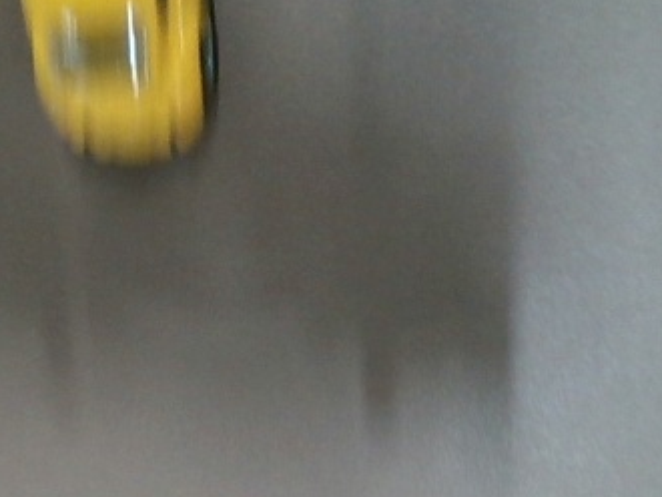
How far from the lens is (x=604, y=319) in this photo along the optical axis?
0.212 metres

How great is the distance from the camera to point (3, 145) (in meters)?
0.225

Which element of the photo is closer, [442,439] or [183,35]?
[183,35]

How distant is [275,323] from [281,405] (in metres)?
0.024

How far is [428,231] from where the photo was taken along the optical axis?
215 mm

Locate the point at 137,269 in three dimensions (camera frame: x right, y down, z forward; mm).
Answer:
(-57, 6, 224)

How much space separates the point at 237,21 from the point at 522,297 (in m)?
0.107

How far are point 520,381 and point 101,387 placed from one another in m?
0.121

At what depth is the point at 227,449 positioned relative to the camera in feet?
0.741

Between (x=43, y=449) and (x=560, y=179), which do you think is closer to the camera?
(x=560, y=179)

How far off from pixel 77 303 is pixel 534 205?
0.434 feet

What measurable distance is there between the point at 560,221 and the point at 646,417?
0.187ft

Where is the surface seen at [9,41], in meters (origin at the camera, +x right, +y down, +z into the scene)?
(-0.094, -0.061, 0.222)

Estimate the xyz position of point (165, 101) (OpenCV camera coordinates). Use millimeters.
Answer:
(-42, -37, 196)

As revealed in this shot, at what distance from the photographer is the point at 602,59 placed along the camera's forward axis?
0.206 meters

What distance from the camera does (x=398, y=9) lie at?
8.26 inches

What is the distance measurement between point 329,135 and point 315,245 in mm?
30

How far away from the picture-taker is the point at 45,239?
226 mm

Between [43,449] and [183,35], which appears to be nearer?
[183,35]

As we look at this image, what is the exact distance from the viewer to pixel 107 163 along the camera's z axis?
222 mm

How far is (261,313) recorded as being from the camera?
0.222 metres
